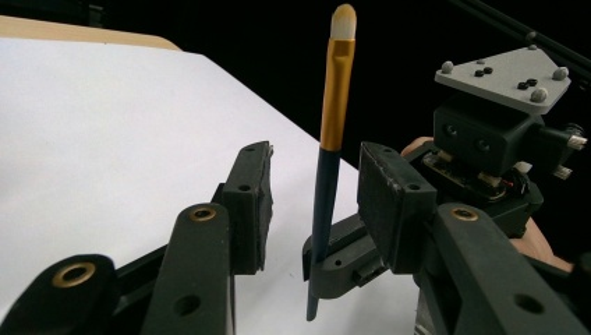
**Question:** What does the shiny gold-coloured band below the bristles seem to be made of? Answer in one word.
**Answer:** Metal

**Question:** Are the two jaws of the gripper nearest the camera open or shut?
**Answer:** The jaws are open, with a gap between them.

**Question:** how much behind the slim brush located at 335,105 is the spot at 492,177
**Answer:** Approximately 62 millimetres.

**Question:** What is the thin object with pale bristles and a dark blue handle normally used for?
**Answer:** It is a brush, normally used for applying paint or makeup.

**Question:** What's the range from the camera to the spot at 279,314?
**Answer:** About 225 millimetres from the camera.

